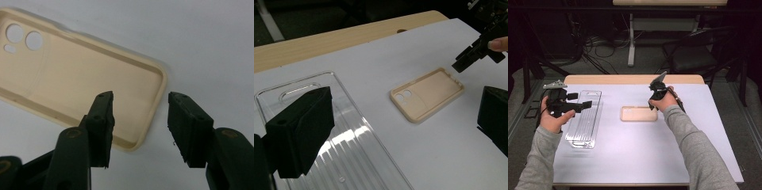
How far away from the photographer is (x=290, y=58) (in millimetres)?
382

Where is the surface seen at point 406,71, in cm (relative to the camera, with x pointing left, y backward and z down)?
(-5.7, -38.9, -5.3)

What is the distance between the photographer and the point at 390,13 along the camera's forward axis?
39.13 inches

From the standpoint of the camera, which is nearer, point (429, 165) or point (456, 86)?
point (429, 165)

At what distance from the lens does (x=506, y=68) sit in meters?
0.468

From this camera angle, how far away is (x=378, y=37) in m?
0.485

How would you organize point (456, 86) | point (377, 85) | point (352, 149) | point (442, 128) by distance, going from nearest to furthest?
point (352, 149)
point (442, 128)
point (377, 85)
point (456, 86)

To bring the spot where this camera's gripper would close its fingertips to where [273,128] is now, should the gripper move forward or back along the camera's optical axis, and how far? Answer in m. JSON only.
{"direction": "back", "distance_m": 0.046}

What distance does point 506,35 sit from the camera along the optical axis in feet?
0.833

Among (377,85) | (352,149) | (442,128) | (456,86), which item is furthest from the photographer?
(456,86)

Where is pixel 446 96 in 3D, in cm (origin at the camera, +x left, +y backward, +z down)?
(-14.2, -36.2, 0.4)

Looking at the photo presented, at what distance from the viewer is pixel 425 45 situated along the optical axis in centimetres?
46.3

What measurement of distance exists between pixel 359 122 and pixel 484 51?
0.803 feet

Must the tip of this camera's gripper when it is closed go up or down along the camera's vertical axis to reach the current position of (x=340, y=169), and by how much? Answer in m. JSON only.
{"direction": "down", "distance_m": 0.103}

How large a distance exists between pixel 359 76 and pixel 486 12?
0.252m

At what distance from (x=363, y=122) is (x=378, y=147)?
0.159 ft

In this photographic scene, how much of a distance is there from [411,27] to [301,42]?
32.8cm

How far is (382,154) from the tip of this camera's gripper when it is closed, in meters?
0.182

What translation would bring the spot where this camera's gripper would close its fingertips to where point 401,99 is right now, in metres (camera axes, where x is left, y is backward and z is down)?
(-0.021, -0.228, 0.007)

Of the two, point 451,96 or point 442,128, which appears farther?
point 451,96

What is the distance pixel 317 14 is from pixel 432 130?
5.262ft

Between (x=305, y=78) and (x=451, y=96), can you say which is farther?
(x=451, y=96)

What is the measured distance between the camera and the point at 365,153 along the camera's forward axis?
0.867ft

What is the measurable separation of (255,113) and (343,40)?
0.849 feet

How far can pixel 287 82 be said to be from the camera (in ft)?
1.028

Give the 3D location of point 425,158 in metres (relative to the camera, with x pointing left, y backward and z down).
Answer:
(-0.072, -0.273, 0.102)

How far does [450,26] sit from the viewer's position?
55.7 centimetres
